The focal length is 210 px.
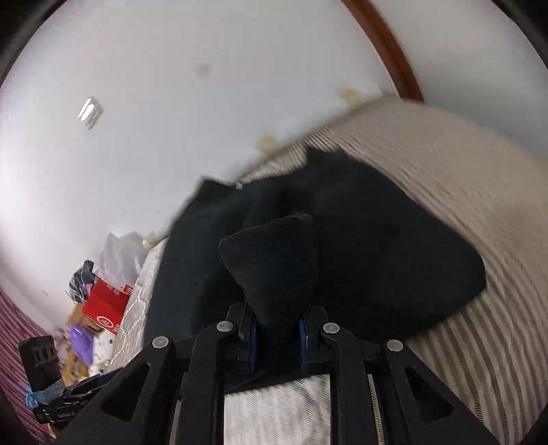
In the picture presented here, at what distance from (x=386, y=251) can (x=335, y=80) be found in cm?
46.8

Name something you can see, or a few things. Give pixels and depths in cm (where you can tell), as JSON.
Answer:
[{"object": "garment", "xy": [377, 246], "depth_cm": 16.0}, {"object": "red box", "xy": [104, 305], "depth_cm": 57.8}, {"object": "striped red cloth", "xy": [17, 329]}]

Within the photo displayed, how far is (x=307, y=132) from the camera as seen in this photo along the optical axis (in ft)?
1.48

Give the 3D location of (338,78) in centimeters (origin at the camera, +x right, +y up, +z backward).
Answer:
(14.6, 37.6, -41.0)

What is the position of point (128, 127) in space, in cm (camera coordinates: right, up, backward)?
(-42.9, 29.8, -44.3)

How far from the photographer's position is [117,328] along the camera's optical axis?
0.64 meters

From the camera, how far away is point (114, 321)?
0.62 metres

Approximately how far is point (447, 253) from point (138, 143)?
0.69 m

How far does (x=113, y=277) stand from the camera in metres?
0.58

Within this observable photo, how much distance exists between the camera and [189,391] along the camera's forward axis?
4.4 cm

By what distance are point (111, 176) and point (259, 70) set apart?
552mm

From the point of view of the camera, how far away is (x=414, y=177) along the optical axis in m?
0.21

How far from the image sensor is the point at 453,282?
10.8 cm

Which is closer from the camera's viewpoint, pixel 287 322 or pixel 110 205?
pixel 287 322

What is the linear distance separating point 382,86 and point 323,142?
250 mm

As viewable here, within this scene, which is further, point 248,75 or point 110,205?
point 110,205

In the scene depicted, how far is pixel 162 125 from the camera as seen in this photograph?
45.8 centimetres

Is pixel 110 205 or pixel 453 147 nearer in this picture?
pixel 453 147
